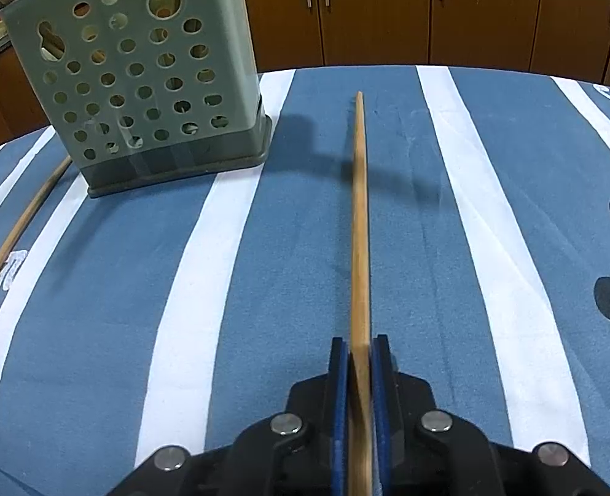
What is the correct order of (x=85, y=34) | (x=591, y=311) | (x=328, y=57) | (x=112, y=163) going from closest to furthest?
(x=591, y=311) → (x=85, y=34) → (x=112, y=163) → (x=328, y=57)

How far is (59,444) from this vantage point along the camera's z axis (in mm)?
120

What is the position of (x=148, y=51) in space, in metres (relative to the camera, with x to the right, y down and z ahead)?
(-0.083, -0.098, 0.162)

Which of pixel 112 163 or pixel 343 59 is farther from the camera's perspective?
pixel 343 59

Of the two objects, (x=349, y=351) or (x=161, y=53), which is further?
(x=161, y=53)

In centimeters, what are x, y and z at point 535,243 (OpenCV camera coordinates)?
(10.6, -0.3, 15.1)

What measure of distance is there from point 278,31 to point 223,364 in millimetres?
1306

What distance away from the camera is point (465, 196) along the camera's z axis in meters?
0.18

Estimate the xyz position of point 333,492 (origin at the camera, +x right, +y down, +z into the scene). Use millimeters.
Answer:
(4, 47, 62)

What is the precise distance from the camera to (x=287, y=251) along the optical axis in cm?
17.0

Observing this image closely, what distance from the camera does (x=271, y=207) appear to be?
0.631ft

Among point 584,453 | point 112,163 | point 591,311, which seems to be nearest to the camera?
point 584,453

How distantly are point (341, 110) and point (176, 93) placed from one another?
11.7 centimetres

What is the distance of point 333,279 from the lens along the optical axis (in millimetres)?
156

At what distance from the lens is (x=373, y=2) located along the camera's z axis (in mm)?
1071

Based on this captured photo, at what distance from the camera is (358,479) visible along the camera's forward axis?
0.321 ft

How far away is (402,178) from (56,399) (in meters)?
0.20

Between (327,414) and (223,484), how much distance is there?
32 mm

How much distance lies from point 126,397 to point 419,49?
1.40 meters

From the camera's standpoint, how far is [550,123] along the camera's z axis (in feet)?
0.72

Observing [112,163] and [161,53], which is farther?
[112,163]

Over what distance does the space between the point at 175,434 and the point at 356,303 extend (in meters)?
0.09

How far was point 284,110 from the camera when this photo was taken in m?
0.26
